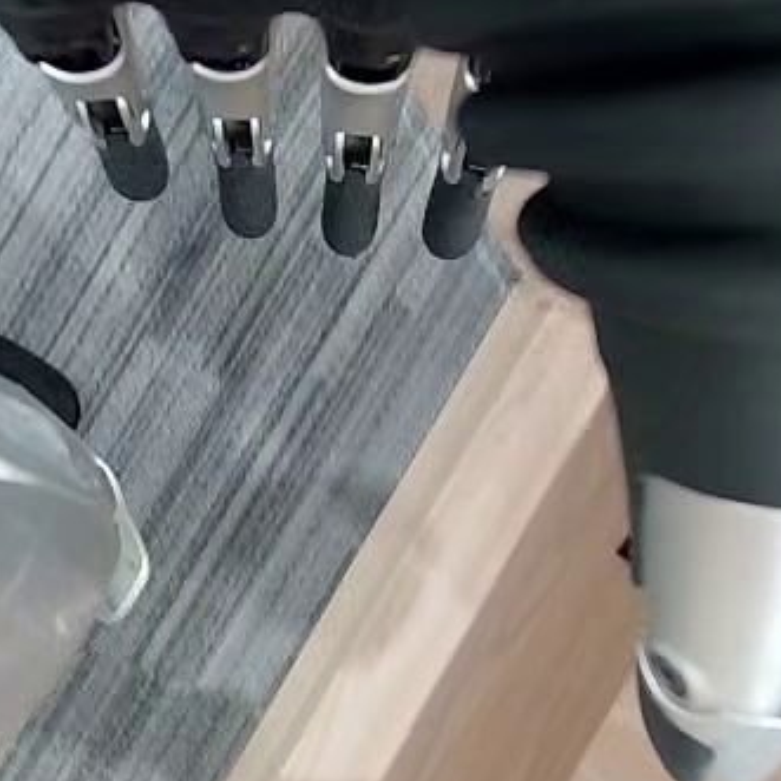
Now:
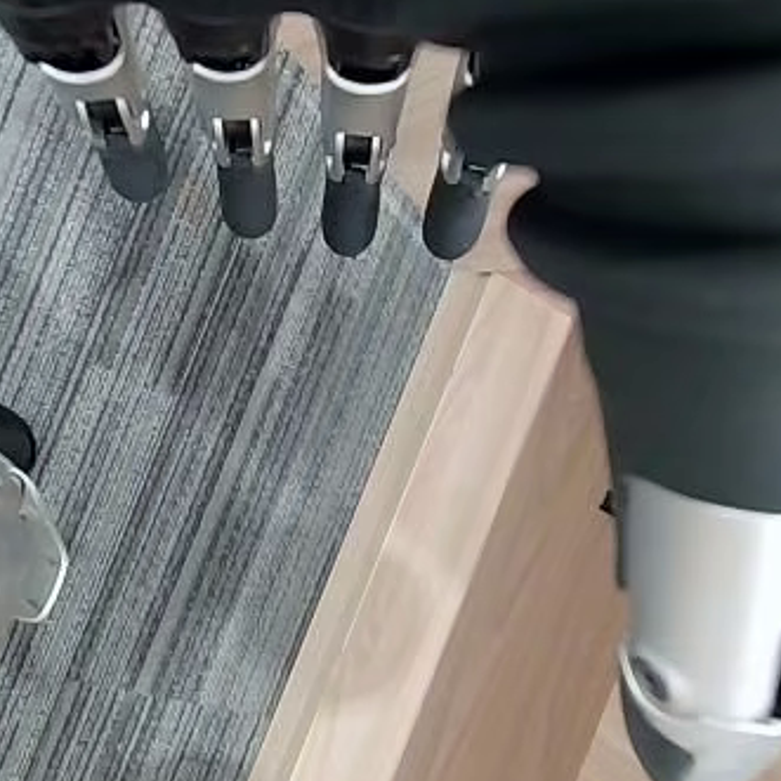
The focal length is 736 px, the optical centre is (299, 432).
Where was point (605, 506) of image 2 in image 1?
[622, 550]
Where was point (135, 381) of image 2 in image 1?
[185, 360]
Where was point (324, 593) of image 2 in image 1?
[335, 595]
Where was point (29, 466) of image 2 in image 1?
[71, 430]
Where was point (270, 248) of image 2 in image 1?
hidden
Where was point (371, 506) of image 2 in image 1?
[396, 517]
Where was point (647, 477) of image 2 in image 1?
on the gripper
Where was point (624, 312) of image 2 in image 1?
on the gripper
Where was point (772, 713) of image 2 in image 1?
on the gripper
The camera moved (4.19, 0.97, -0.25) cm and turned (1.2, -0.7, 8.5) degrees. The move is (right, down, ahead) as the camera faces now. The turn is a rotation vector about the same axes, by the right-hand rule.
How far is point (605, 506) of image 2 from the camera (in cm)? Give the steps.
In image 1: (622, 550)
Lens distortion: small
With the camera's turn undone = (622, 550) rotated by (-1.2, 0.7, -8.5) degrees = (649, 516)
Shift in x = 649 - 605 = 44 px
Pixels from centre = 649 - 299 = 350 px
Depth = (focal length * move right - pixels from centre * move ahead) / shift = (736 * 4.19 - 350 * (-0.25)) / 44 = (3083.84 - (-87.5)) / 44 = 3171.34 / 44 = 72.1 cm
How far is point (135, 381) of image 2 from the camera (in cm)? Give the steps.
In image 1: (185, 360)
Lens distortion: small
With the camera's turn undone = (185, 360) rotated by (-1.2, 0.7, -8.5) degrees = (186, 392)
Shift in x = 186 - 135 = 51 px
Pixels from centre = 186 - 299 = -113 px
Depth = (focal length * move right - pixels from centre * move ahead) / shift = (736 * 4.19 - (-113) * (-0.25)) / 51 = (3083.84 - 28.25) / 51 = 3055.59 / 51 = 59.9 cm
